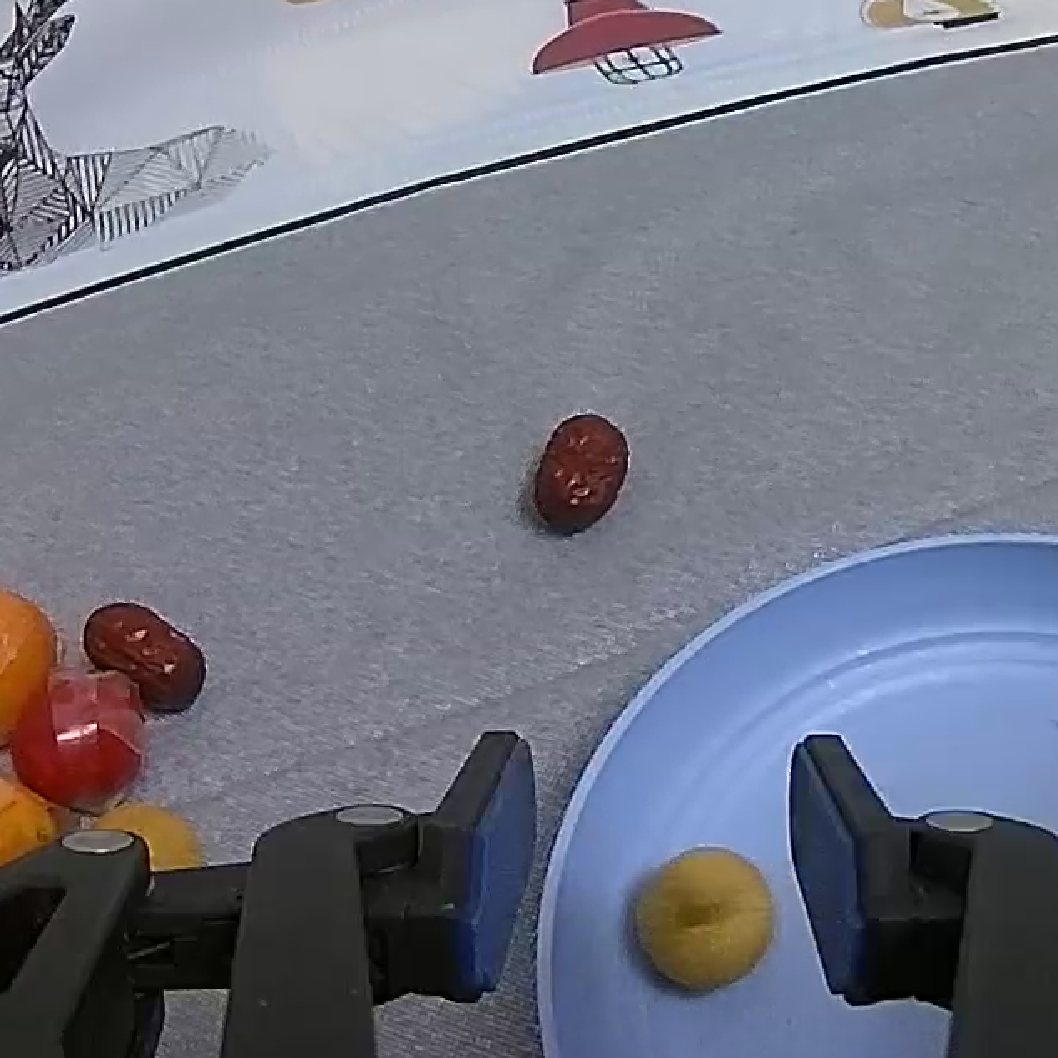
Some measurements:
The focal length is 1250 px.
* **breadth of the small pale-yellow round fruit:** 2.9 centimeters.
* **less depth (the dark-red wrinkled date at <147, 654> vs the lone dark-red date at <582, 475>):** The dark-red wrinkled date.
